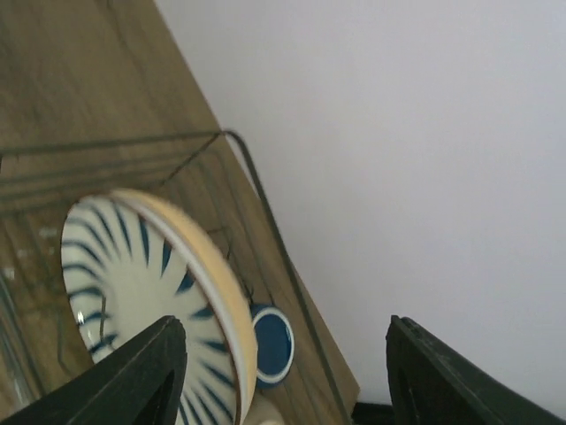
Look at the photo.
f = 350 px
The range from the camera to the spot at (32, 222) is 306 mm.
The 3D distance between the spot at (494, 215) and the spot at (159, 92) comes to 442 mm.
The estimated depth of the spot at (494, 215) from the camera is 393 mm.
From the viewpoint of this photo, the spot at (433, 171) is 405 mm away.
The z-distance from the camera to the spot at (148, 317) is 252 mm.
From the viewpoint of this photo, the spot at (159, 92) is 455 mm away.
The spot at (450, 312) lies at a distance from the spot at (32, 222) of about 506 mm.
